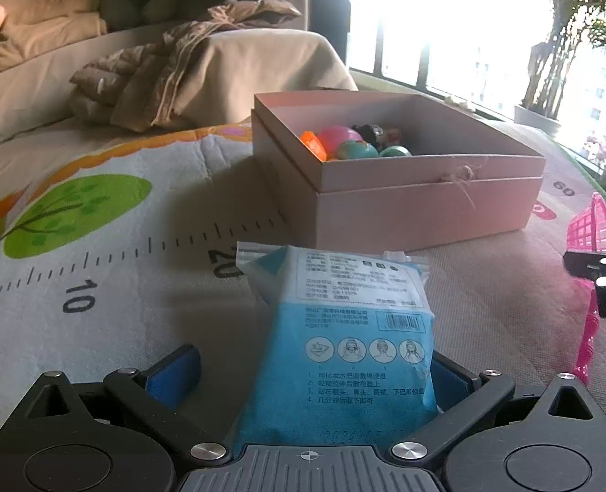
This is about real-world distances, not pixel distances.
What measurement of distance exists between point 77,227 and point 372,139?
0.981ft

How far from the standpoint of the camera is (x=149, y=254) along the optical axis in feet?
0.708

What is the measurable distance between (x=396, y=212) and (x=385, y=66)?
352.5 centimetres

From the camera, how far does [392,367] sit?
99 millimetres

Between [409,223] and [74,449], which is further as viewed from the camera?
[409,223]

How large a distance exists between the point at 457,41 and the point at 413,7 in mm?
599

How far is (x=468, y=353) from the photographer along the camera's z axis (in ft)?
0.509

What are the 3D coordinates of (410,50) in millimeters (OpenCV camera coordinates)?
(993, -1857, 2735)

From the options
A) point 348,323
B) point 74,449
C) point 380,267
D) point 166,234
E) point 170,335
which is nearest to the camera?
point 74,449

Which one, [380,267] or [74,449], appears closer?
[74,449]

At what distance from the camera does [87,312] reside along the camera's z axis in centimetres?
16.9

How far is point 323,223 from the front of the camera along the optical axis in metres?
0.186

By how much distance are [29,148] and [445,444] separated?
1.040 metres

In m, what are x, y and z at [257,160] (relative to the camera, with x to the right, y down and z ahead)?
(-0.043, -0.082, 0.319)

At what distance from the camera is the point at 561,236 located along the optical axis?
24.9cm

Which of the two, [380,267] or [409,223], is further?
[409,223]

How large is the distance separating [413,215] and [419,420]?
5.44 inches

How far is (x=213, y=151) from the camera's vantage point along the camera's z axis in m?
0.358

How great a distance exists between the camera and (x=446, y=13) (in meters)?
2.190

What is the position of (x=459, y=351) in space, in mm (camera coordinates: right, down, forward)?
(80, 53, 156)

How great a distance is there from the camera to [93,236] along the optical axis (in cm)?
23.2

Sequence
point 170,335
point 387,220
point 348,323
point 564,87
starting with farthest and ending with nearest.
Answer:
point 564,87 → point 387,220 → point 170,335 → point 348,323

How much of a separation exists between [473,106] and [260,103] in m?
2.556
